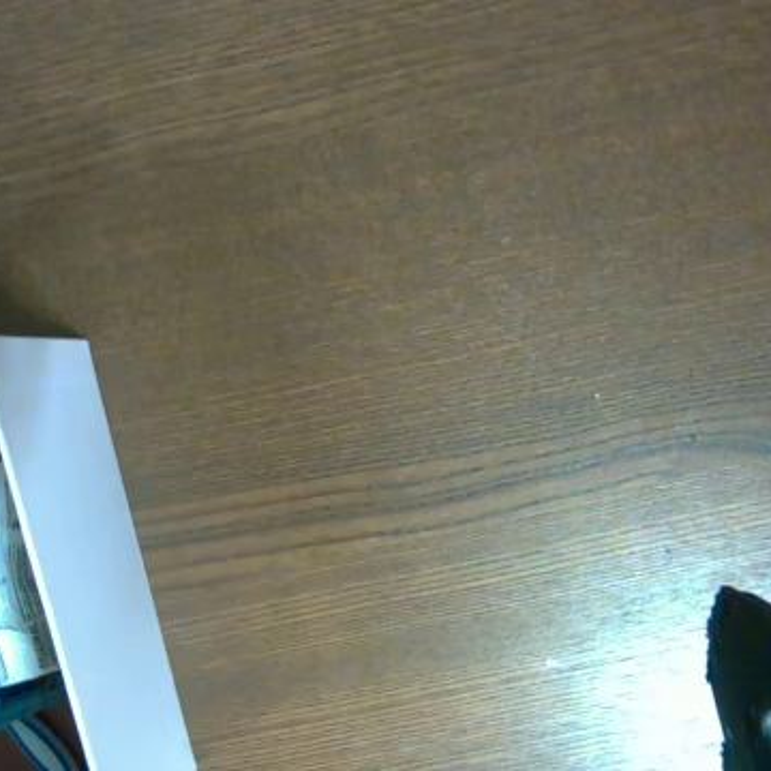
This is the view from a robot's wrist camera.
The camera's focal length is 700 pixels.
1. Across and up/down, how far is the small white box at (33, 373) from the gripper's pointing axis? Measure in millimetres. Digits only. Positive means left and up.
96, -21
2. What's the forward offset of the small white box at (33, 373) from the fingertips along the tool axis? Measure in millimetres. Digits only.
136
